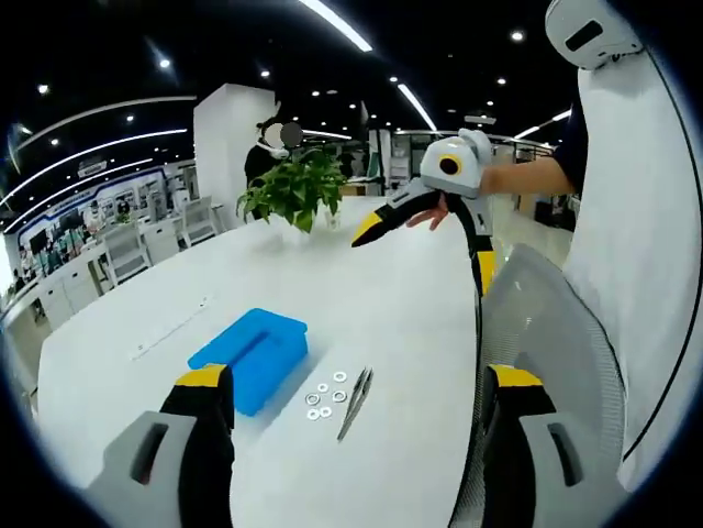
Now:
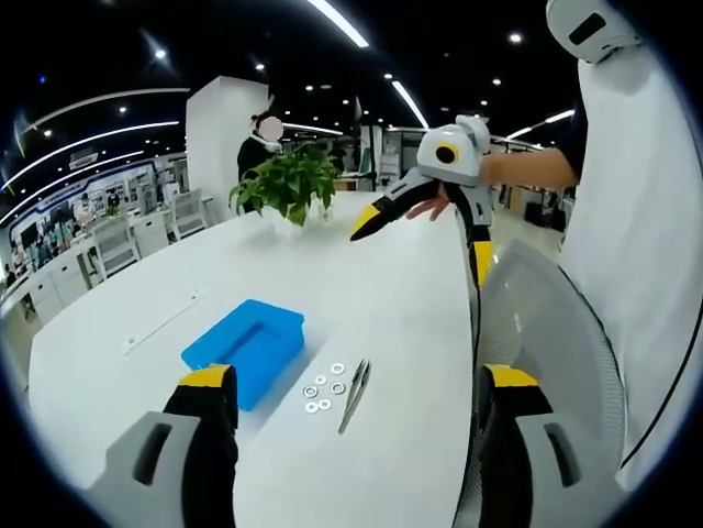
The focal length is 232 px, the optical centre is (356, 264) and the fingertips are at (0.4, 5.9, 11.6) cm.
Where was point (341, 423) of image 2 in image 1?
[341, 429]
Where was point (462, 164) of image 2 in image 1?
[465, 175]
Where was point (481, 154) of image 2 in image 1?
[483, 166]
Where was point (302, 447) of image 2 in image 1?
[301, 451]
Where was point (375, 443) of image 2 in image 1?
[372, 450]
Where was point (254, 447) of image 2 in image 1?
[255, 452]
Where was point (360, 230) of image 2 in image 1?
[361, 238]
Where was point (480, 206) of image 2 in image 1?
[481, 216]
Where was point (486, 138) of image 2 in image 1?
[488, 149]
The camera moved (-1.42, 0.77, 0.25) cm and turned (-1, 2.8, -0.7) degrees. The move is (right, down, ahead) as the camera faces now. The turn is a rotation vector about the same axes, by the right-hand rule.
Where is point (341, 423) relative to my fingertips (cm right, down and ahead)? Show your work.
Match in image 1: (341, 429)
Lens distortion: too large to triangulate
Depth ≈ 22.3 cm
Right of the camera ≈ -1.7 cm
Down from the camera ≈ 18.3 cm
Offset = (right, down, depth) - fingertips = (-1.7, 18.3, 22.3) - (0.4, 5.9, 11.6) = (-2.1, 12.4, 10.7) cm
Between the fingers? no
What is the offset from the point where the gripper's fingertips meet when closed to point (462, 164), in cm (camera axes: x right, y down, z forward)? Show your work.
Match in image 1: (465, 175)
Lens distortion: too large to triangulate
Depth ≈ 22.3 cm
Right of the camera ≈ 11.9 cm
Down from the camera ≈ -11.2 cm
Offset = (right, down, depth) - fingertips = (11.9, -11.2, 22.3) - (0.4, 5.9, 11.6) = (11.5, -17.1, 10.7) cm
Between the fingers? no
